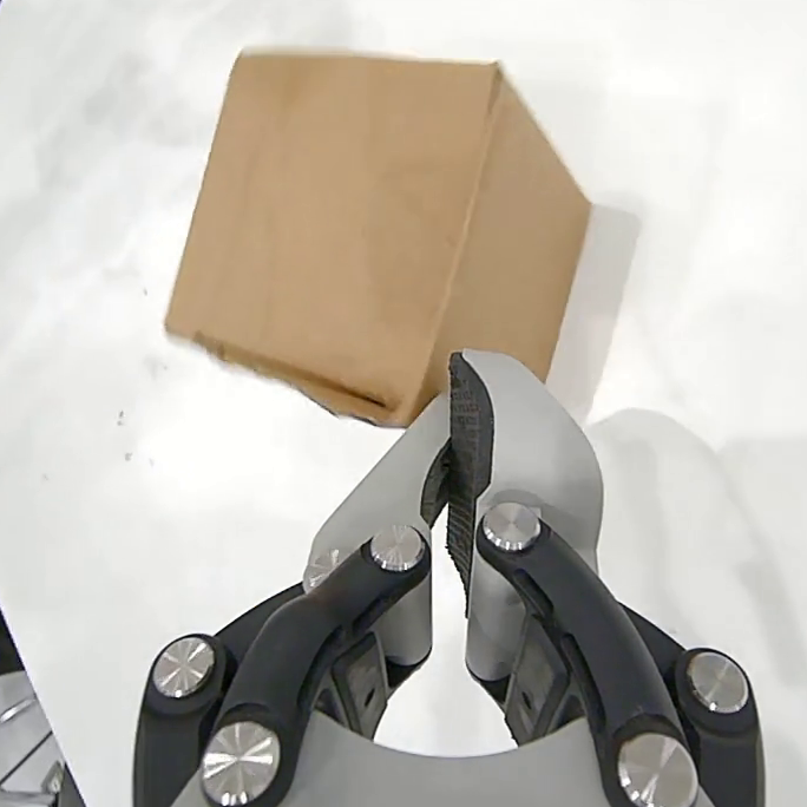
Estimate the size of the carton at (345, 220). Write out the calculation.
Actual span ≈ 10.9 cm
Opposite edges: (202, 182), (572, 281)
Apparent span = √((572 - 202)² + (281 - 182)²) = 383 px
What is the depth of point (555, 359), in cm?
18.6
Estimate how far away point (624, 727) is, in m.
0.061
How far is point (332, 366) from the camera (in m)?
0.133
